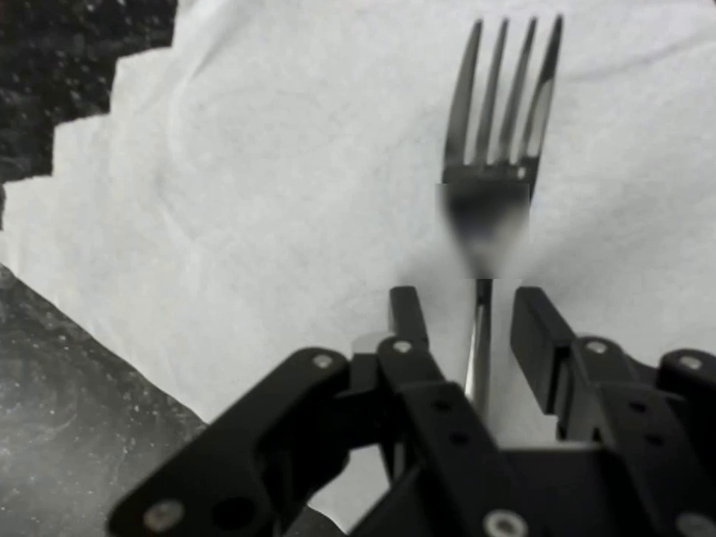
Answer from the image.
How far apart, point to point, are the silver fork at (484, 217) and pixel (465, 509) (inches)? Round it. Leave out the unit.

4

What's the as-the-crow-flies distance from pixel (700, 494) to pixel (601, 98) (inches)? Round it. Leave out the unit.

4

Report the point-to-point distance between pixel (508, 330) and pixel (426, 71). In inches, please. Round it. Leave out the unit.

3

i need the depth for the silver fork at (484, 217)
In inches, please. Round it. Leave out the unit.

6

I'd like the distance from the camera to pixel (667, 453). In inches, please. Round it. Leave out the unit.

3

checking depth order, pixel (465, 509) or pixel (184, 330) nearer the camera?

pixel (465, 509)

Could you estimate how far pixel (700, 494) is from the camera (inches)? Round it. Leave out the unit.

3

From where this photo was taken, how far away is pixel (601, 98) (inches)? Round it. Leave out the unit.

6

